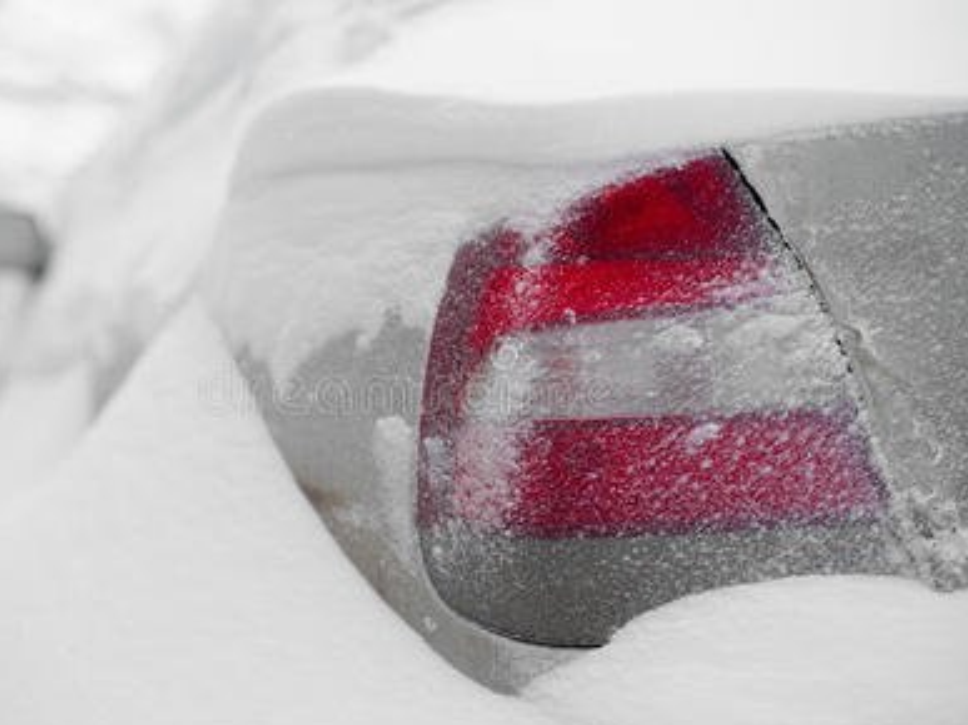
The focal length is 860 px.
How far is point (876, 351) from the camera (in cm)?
58.1
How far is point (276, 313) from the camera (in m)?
0.778
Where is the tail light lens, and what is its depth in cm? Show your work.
Pixel: (639, 376)
Endpoints: (428, 381), (844, 366)
Size in the image = sqrt((844 - 428)**2 + (381 - 366)**2) = 416 px
Actual size ~ 29.0 cm
Distance = focal length * actual size / size in the image = 860 * 29.0 / 416 = 60.0 cm
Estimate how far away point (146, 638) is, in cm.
72.0
